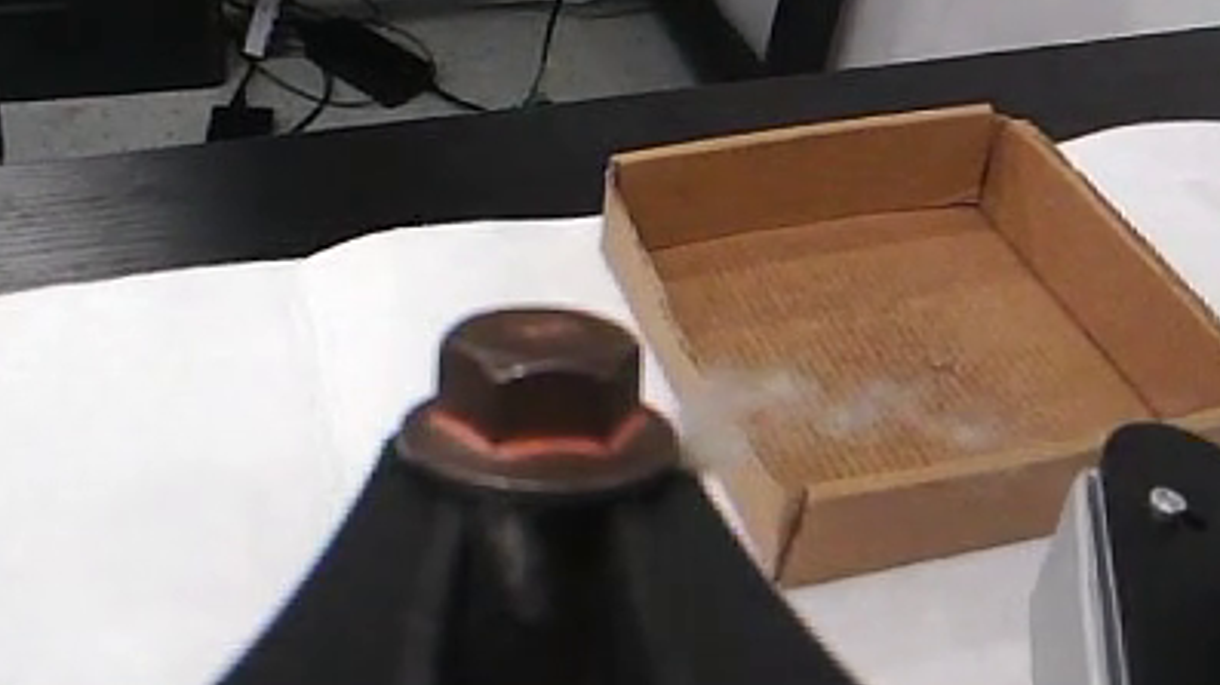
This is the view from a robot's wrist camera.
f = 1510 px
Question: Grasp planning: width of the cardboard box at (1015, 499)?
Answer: 17.0 centimetres

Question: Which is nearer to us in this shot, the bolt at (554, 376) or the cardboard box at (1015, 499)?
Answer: The bolt

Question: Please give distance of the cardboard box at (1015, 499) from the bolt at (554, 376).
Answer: 36.1 centimetres

